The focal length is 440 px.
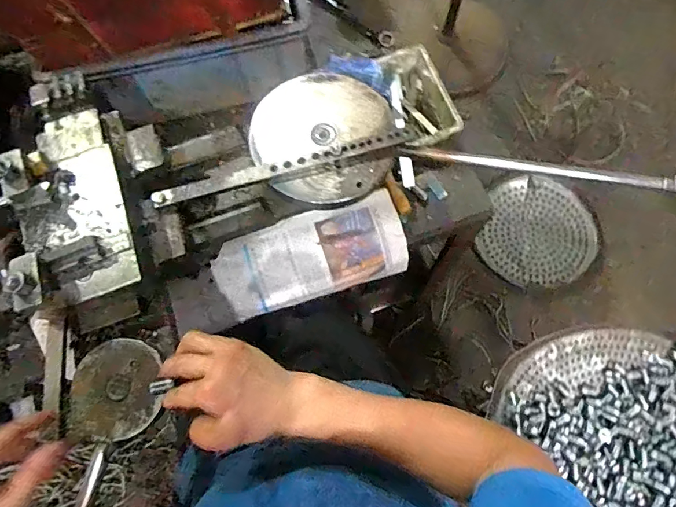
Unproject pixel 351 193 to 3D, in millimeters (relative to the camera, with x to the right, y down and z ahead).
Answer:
(17, -77, 565)

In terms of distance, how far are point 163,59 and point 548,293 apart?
125.5cm

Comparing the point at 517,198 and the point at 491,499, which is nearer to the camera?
the point at 491,499

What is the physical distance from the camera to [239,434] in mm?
362

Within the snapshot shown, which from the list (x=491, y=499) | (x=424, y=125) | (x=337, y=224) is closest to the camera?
(x=491, y=499)

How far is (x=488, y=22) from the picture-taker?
173.2cm

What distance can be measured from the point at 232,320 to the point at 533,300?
1.072 metres

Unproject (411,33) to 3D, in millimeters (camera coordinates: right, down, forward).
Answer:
(319, -951, 1915)

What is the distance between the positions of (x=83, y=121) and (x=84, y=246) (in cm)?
21.2

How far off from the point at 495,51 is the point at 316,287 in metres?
1.507

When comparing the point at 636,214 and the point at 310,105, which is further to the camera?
the point at 636,214

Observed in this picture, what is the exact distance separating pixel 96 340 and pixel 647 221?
160.5 centimetres

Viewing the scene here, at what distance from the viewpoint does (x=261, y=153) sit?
573mm

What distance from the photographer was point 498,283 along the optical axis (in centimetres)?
141.2

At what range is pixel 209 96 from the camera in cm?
72.3

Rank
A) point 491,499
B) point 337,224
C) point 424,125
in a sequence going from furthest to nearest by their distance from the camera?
1. point 424,125
2. point 337,224
3. point 491,499

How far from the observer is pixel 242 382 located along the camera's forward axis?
1.187ft

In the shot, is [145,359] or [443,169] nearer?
[145,359]

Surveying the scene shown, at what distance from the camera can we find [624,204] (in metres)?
1.463

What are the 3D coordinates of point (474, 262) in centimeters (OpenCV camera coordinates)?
(43.8, 2.9, 142.0)

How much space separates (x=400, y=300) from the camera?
1.165 metres

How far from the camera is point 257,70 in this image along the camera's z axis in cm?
71.8

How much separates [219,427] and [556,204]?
4.704ft
